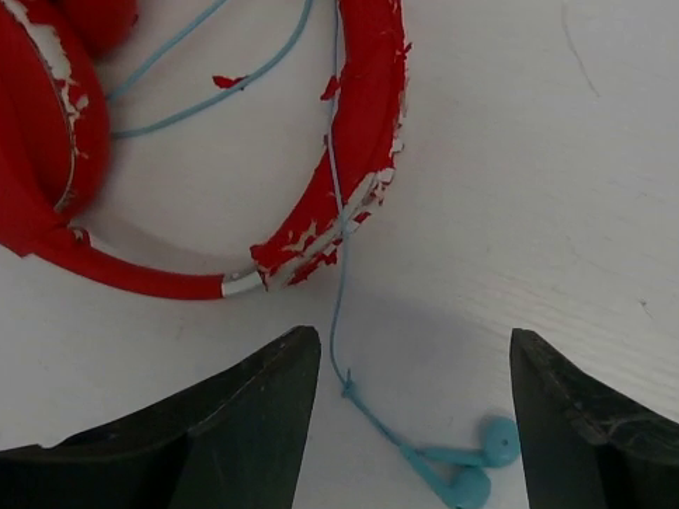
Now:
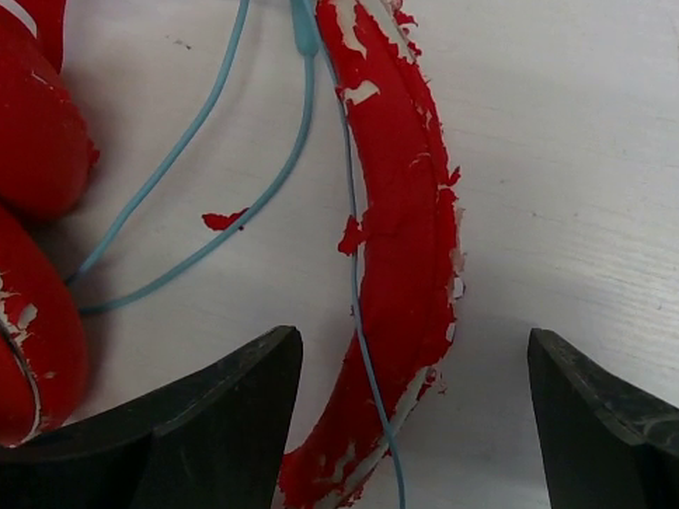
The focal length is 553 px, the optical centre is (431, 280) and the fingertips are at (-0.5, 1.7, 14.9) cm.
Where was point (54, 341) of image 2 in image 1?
[93, 132]
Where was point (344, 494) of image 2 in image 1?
[303, 259]
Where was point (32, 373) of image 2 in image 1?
[75, 149]
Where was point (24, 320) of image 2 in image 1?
[80, 104]
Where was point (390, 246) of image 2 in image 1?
[359, 87]
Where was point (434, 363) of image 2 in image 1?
[380, 171]
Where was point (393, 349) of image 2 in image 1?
[353, 158]
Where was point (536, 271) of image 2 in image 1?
[453, 142]
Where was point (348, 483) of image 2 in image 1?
[307, 251]
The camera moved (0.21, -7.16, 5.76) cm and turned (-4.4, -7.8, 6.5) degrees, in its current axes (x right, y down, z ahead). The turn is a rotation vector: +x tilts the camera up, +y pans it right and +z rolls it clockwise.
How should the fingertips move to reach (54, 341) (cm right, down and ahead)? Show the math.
In image 1: (93, 132)
Lens distortion: small
With the camera's turn undone = (93, 132) rotated by (4.4, 7.8, -6.5) degrees = (168, 131)
Disparity in y = 131 − 341 = -210 px
Pixels from centre = 131 − 280 = -149 px
Depth = (focal length × move down − pixels from centre × move ahead) ÷ disparity = (553 × (-7.16) − (-149) × 5.76) ÷ (-210) = (-3959.48 − (-858.24)) ÷ (-210) = -3101.24 ÷ (-210) = 14.8 cm
Right of the camera ≈ -10.3 cm
Down from the camera ≈ 1.7 cm
Offset = (right, down, depth) − fingertips = (-10.3, 1.7, 14.8) − (-0.5, 1.7, 14.9) = (-9.8, 0.0, -0.1) cm
Between the fingers? no
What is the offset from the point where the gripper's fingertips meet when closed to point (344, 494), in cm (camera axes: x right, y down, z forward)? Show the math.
In image 1: (303, 259)
Lens distortion: small
With the camera's turn undone = (303, 259) rotated by (4.4, 7.8, -6.5) degrees = (376, 227)
Disparity in y = 227 − 494 = -267 px
Pixels from centre = 227 − 280 = -53 px
Depth = (focal length × move down − pixels from centre × move ahead) ÷ disparity = (553 × (-7.16) − (-53) × 5.76) ÷ (-267) = (-3959.48 − (-305.28)) ÷ (-267) = -3654.2 ÷ (-267) = 13.7 cm
Right of the camera = (x − centre x) × depth ÷ focal length = (344 − 431) × 13.7 ÷ 553 = -2.2 cm
Down from the camera = (y − centre y) × depth ÷ focal length = (494 − 280) × 13.7 ÷ 553 = 5.3 cm
Offset = (right, down, depth) − fingertips = (-2.2, 5.3, 13.7) − (-0.5, 1.7, 14.9) = (-1.7, 3.6, -1.2) cm
Between the fingers? maybe
